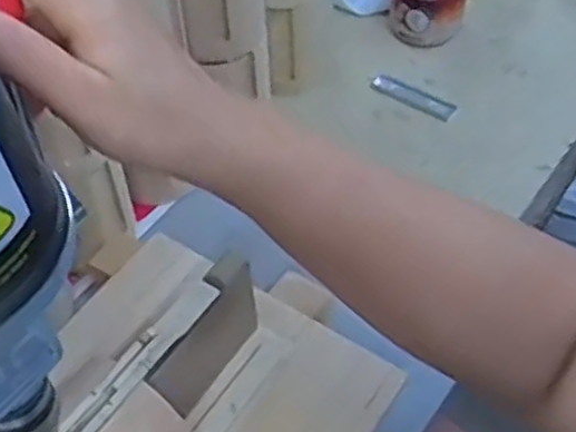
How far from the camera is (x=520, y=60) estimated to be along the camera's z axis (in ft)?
2.447

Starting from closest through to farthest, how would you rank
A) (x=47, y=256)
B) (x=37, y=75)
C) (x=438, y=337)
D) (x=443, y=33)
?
(x=47, y=256)
(x=37, y=75)
(x=438, y=337)
(x=443, y=33)

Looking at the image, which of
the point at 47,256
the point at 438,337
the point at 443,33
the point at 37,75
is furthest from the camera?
the point at 443,33

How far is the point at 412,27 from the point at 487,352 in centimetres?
45.4

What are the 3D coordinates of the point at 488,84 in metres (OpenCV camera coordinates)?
(0.179, -0.119, 0.733)

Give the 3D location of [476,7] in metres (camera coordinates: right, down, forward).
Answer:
(0.177, -0.198, 0.773)

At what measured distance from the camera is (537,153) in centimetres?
68.7

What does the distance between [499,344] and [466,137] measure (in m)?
0.367

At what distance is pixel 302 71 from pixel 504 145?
0.184 meters

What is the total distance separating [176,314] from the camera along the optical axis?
451 millimetres

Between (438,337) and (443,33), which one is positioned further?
(443,33)

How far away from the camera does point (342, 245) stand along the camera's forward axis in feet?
1.127

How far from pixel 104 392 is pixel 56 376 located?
119 mm

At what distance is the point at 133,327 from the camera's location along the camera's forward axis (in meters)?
0.555

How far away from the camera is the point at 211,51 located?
1.966ft

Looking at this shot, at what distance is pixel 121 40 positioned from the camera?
0.296 metres

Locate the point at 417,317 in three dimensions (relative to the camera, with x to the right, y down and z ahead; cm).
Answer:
(5.6, 4.4, 35.8)

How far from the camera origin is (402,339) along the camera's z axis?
369 millimetres

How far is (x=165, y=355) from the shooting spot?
0.439 metres

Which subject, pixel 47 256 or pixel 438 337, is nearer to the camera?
pixel 47 256

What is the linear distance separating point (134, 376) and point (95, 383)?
0.069 feet

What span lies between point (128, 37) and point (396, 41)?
1.637ft
